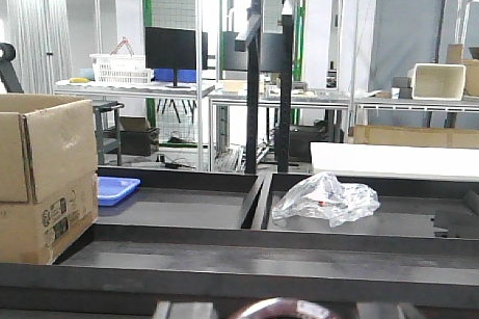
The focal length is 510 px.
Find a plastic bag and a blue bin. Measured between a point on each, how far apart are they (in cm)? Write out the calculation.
Plastic bag: at (319, 196), depth ~ 151.9 cm
Blue bin: at (113, 188), depth ~ 167.3 cm
Difference across the image ~ 66.0 cm
Depth difference = 167.3 - 151.9 = 15.4 cm
Total distance = sqrt(difference across the image**2 + depth difference**2) = sqrt(66.0**2 + 15.4**2) = 67.8 cm
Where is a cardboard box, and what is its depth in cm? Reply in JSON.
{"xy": [24, 149], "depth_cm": 75.0}
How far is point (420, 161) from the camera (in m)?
2.135
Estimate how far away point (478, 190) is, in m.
1.771
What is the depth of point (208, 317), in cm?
10.4
